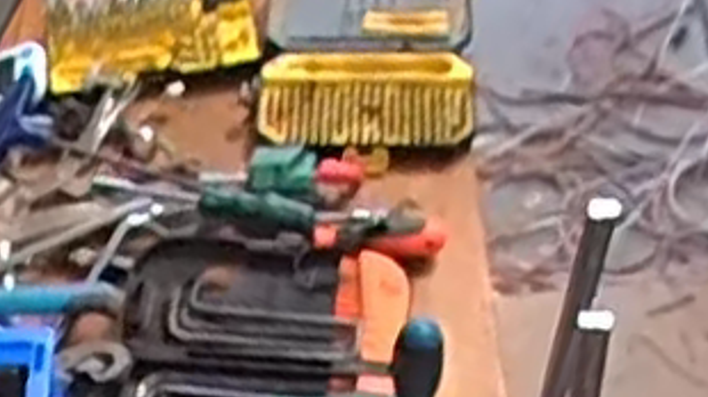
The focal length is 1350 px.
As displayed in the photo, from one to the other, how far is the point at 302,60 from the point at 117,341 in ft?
1.135

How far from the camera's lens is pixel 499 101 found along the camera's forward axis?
239.0 cm

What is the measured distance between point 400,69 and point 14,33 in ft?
1.191

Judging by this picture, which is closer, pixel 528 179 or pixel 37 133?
pixel 37 133

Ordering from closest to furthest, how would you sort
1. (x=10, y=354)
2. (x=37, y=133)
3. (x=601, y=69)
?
(x=10, y=354) < (x=37, y=133) < (x=601, y=69)

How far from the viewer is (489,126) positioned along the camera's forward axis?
235.6cm

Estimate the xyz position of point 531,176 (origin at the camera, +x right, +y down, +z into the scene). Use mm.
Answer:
(294, -36, 2253)

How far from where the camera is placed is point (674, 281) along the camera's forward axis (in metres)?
2.080

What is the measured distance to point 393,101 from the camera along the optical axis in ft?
4.016

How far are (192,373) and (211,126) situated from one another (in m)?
0.267

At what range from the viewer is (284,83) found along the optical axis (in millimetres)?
1226

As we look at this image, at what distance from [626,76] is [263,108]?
134.4 centimetres

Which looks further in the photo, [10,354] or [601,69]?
[601,69]

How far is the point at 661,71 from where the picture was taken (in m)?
2.448

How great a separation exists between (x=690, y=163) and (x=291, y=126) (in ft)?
4.192

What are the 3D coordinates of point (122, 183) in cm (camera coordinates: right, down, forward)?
(-19.7, -1.3, 114.7)

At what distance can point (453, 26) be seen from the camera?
1.285 meters

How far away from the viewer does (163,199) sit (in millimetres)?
1124

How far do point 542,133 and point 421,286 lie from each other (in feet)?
4.126

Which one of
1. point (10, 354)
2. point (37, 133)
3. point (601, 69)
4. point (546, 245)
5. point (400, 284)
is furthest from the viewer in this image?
point (601, 69)

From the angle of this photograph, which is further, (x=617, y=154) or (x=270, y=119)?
(x=617, y=154)

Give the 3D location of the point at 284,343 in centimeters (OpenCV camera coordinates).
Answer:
(-5.4, 11.2, 104.7)

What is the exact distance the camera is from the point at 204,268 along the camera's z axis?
108.2 cm
